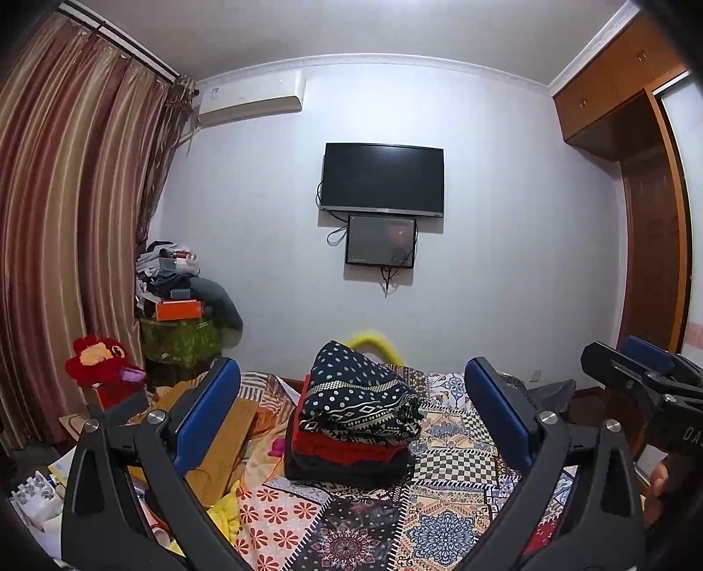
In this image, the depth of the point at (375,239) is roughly 4.9 feet.
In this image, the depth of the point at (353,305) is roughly 5.3 feet.
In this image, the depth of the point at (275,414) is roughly 3.0 feet.
